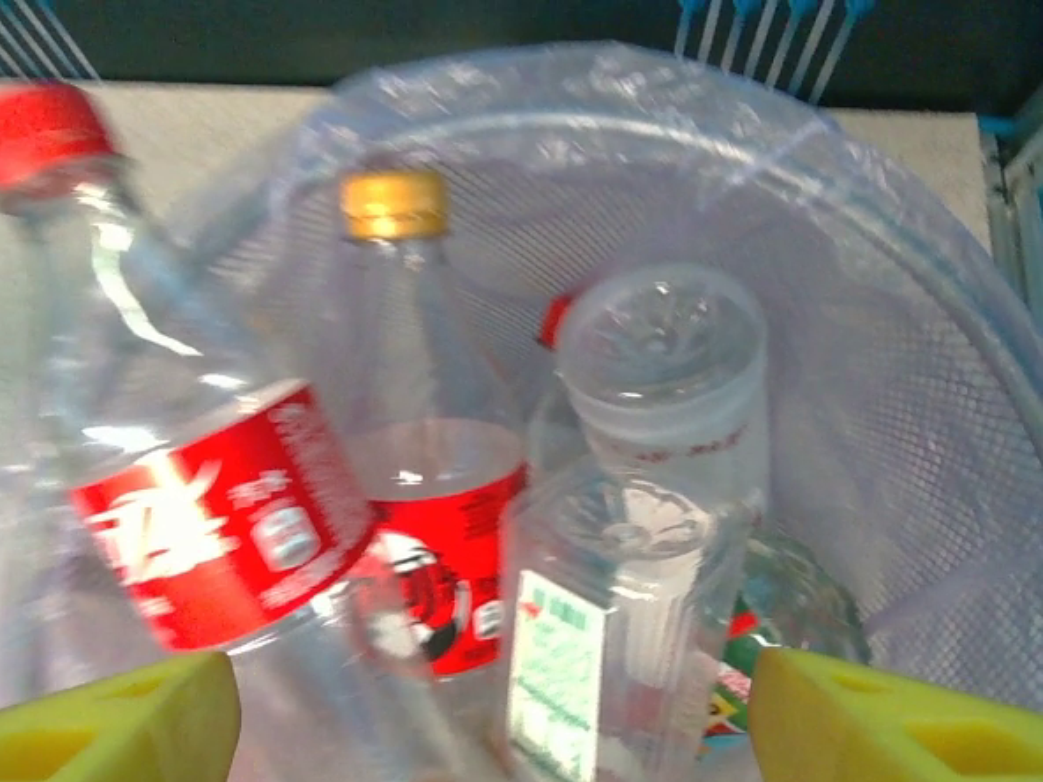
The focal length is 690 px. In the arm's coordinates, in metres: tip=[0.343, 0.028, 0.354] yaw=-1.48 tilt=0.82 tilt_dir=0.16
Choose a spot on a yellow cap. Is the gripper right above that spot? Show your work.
Yellow cap: pixel (386, 203)
Where the gripper would land: (518, 687)
Offset right in the image ≈ -0.033 m
Offset up in the image ≈ 0.130 m
Image right, in the arm's axes = (cos(yaw), sin(yaw)) = (cos(-1.48), sin(-1.48)) = (0.091, -0.996)
Image up, in the arm's axes = (-sin(yaw), cos(yaw)) = (0.996, 0.091)
Move = offset right × image right + offset up × image up = -0.033 × (0.091, -0.996) + 0.130 × (0.996, 0.091) = (0.126, 0.045) m
Target = tip + move = (0.343, 0.028) + (0.126, 0.045) = (0.469, 0.073) m
Distance to move = √(0.126² + 0.045²) = 0.134 m
Lined up (within 0.02 m)? 0.134 ≥ 0.02, so no
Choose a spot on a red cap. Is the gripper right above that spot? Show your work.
Red cap: pixel (18, 131)
Where the gripper would land: (518, 687)
Offset right in the image ≈ -0.102 m
Offset up in the image ≈ 0.112 m
Image right, in the arm's axes = (cos(yaw), sin(yaw)) = (cos(-1.48), sin(-1.48)) = (0.091, -0.996)
Image up, in the arm's axes = (-sin(yaw), cos(yaw)) = (0.996, 0.091)
Move = offset right × image right + offset up × image up = -0.102 × (0.091, -0.996) + 0.112 × (0.996, 0.091) = (0.102, 0.112) m
Target = tip + move = (0.343, 0.028) + (0.102, 0.112) = (0.445, 0.140) m
Distance to move = √(0.102² + 0.112²) = 0.151 m
Lined up (within 0.02 m)? 0.151 ≥ 0.02, so no
